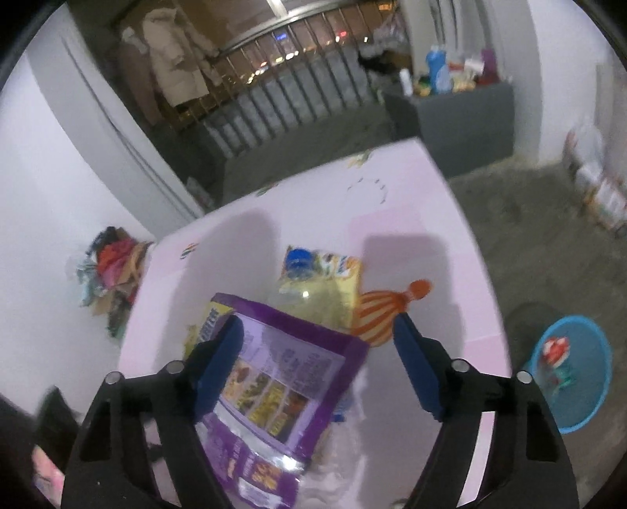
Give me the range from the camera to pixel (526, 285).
55.3 centimetres.
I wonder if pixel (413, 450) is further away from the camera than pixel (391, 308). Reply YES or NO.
NO.
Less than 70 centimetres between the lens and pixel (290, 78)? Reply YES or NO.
NO.
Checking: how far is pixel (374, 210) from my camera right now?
32.5 centimetres.
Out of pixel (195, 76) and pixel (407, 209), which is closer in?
Pixel (407, 209).
